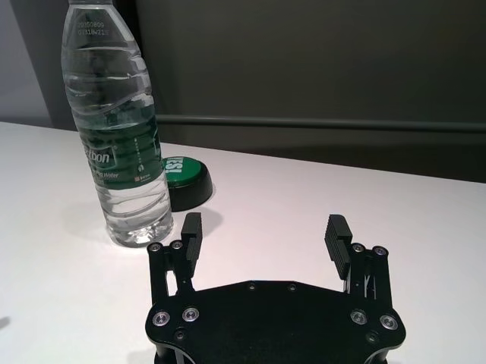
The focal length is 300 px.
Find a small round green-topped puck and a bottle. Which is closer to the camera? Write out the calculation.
Small round green-topped puck: pixel (190, 183), depth: about 33.2 cm
Bottle: pixel (107, 81), depth: about 20.5 cm
Comparison: 20.5 < 33.2
Closer: bottle
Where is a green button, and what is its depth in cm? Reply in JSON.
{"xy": [183, 170], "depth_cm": 33.9}
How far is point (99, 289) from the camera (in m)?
0.239
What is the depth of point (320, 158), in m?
0.912
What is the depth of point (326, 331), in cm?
9.6
